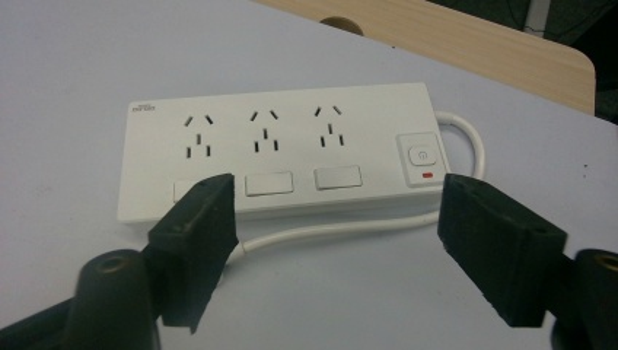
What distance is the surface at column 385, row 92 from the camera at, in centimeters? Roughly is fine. Approximately 23 cm
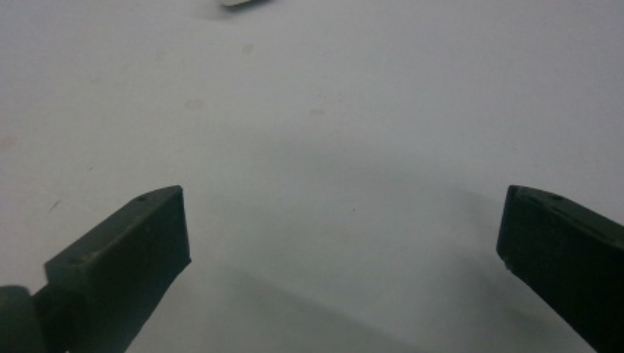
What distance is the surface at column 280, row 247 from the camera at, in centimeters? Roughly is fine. Approximately 11 cm
